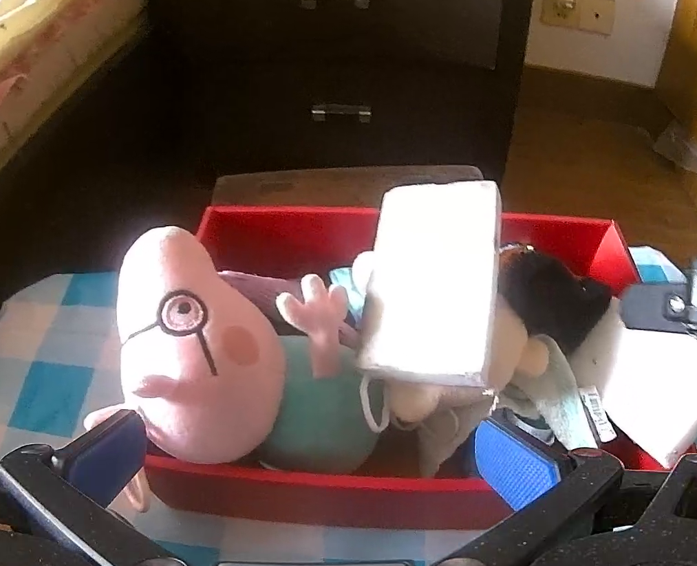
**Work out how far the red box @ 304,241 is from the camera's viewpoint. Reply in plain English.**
Approximately 344 mm.

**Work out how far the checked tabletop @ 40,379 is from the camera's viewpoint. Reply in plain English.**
Approximately 311 mm.

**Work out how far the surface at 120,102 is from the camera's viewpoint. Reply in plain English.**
Approximately 606 mm.

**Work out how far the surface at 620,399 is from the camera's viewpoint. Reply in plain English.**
Approximately 231 mm.

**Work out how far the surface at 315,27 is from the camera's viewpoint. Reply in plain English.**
Approximately 652 mm.

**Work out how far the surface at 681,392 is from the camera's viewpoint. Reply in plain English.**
Approximately 208 mm.

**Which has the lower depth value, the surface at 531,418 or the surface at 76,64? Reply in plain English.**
That's the surface at 531,418.

